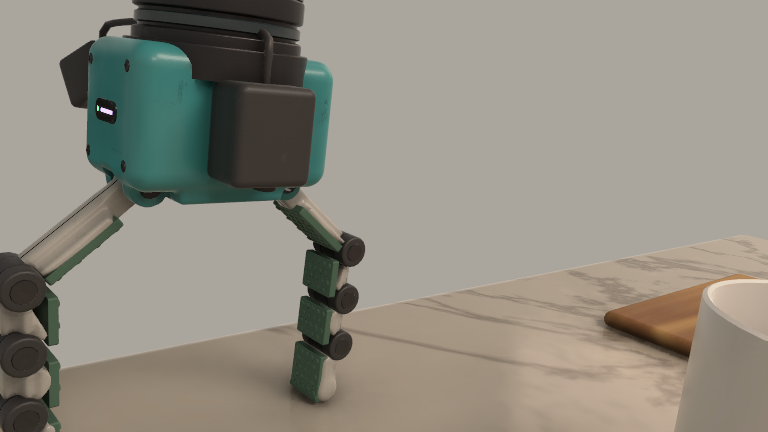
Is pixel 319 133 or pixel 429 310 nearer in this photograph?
pixel 319 133

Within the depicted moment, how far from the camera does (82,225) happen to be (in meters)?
0.240

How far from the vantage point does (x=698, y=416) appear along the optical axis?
240 millimetres

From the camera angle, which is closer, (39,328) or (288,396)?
(39,328)

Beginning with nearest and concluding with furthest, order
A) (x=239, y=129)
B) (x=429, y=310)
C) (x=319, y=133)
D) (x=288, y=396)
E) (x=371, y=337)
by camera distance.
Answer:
(x=239, y=129), (x=319, y=133), (x=288, y=396), (x=371, y=337), (x=429, y=310)

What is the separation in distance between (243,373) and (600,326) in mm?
269

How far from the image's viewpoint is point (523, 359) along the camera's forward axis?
1.364 feet

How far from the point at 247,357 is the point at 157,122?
182 millimetres

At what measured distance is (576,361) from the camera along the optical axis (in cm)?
42.3

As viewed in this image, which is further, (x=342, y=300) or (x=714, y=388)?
(x=342, y=300)

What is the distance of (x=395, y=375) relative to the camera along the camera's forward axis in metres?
0.373

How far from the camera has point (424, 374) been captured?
0.379m

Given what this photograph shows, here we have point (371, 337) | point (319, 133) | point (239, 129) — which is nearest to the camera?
point (239, 129)

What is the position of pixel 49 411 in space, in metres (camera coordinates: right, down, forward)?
(-0.124, 0.073, 0.251)

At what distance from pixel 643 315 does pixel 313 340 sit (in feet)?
0.889

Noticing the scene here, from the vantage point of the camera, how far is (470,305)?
503 mm

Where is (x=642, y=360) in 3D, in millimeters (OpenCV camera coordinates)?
(167, 93, 437)

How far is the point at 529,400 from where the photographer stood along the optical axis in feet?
1.190

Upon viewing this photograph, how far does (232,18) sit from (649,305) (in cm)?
40.3

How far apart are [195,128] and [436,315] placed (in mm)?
276

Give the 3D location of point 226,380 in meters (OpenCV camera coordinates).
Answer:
(-0.080, 0.084, 0.344)

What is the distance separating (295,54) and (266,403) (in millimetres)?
168

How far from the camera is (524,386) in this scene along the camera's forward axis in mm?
379
